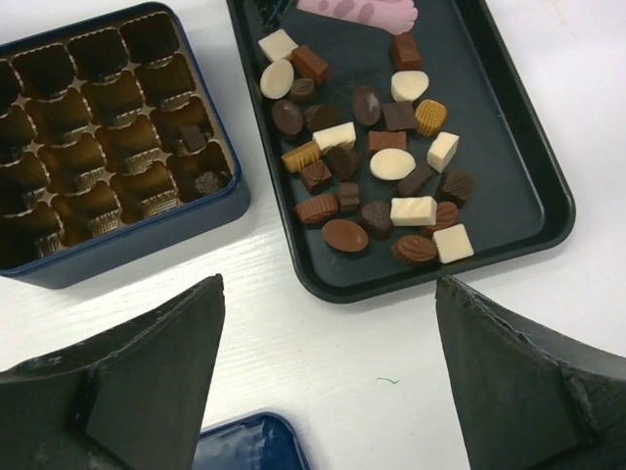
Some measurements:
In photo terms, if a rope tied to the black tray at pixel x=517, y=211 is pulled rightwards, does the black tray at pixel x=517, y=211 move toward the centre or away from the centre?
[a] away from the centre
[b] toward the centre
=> a
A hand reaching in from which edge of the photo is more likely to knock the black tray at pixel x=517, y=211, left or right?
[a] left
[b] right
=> b
